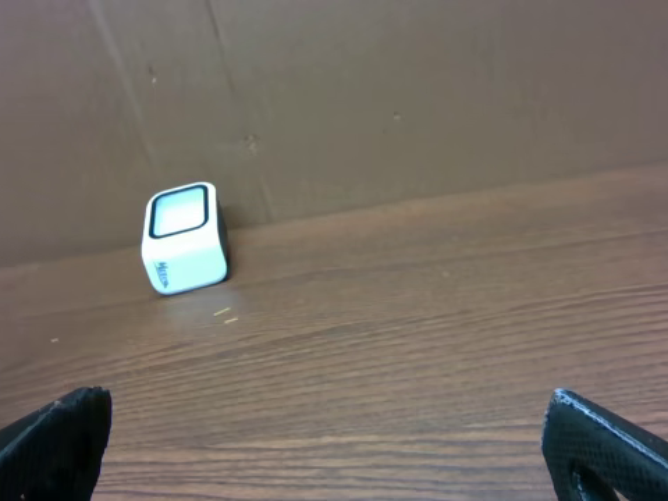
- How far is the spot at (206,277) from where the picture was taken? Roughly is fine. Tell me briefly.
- The depth of the spot at (206,277) is 513 mm.
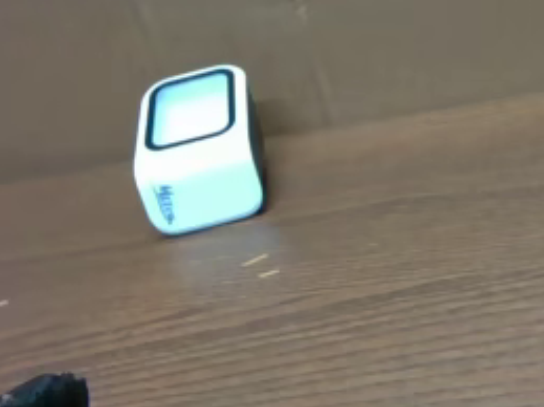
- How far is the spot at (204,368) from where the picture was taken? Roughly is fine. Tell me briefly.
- The depth of the spot at (204,368) is 401 mm.
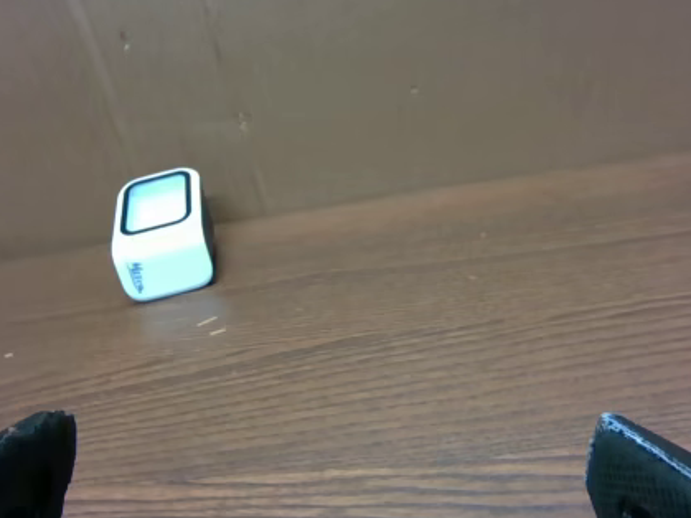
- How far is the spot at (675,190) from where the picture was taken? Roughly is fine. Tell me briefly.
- The depth of the spot at (675,190) is 501 mm.
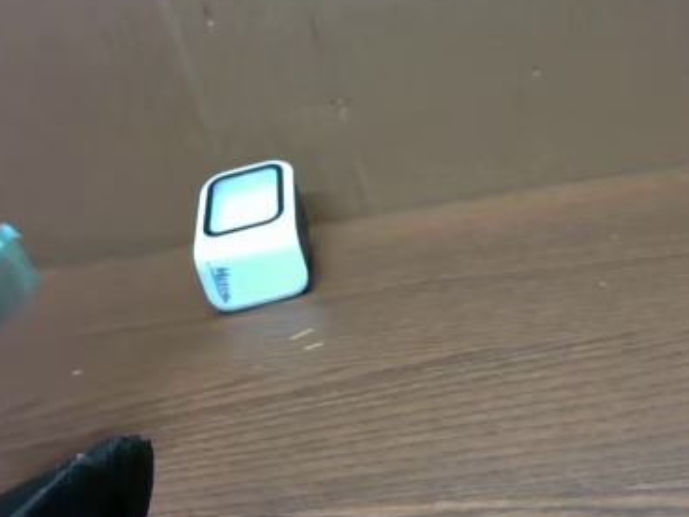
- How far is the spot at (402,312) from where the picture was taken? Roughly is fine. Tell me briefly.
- The depth of the spot at (402,312) is 462 mm.
